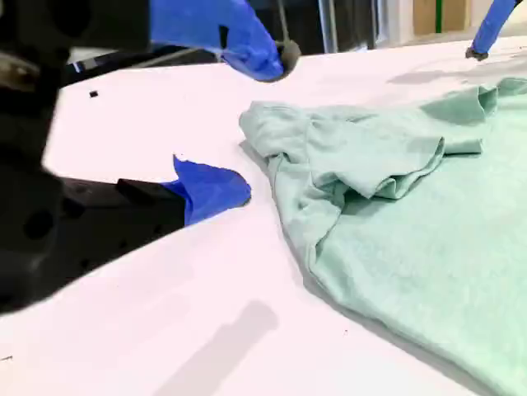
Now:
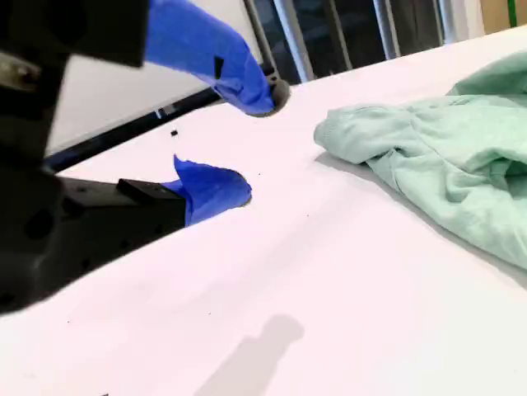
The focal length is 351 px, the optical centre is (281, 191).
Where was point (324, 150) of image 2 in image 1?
[245, 138]
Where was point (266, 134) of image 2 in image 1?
[191, 110]
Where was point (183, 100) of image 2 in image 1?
[101, 56]
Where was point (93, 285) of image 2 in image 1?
out of view
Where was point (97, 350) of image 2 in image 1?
out of view
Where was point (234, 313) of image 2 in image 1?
[141, 285]
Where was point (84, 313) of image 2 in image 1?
out of view
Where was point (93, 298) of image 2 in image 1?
out of view
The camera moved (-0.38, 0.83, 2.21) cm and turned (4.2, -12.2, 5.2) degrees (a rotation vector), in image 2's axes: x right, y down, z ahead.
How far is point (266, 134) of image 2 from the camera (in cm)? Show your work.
In image 1: (191, 110)
Lens distortion: too large to triangulate
Depth by eye ~ 43.9 cm
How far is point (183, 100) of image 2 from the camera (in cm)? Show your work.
In image 1: (101, 56)
Lens distortion: too large to triangulate
Depth by eye ~ 92.4 cm
